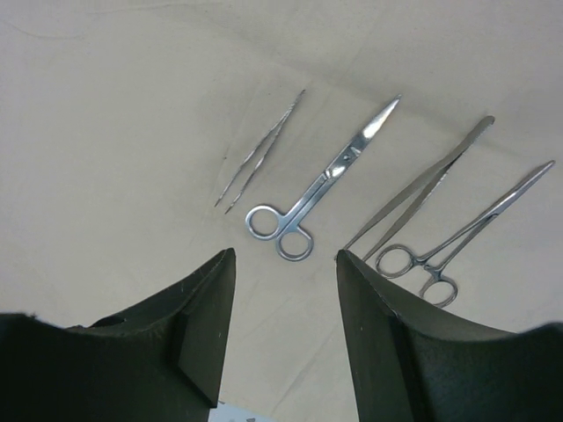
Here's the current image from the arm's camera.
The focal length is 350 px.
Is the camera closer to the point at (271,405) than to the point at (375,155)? Nope
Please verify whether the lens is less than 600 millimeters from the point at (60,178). Yep
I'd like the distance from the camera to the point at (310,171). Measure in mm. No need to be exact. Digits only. 231
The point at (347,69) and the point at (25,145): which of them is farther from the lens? point at (25,145)
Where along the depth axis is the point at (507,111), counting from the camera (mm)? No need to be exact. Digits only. 198
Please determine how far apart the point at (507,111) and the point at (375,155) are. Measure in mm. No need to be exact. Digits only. 78
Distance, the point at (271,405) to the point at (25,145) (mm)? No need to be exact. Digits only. 306
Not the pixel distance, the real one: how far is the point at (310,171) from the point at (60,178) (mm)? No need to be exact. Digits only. 190
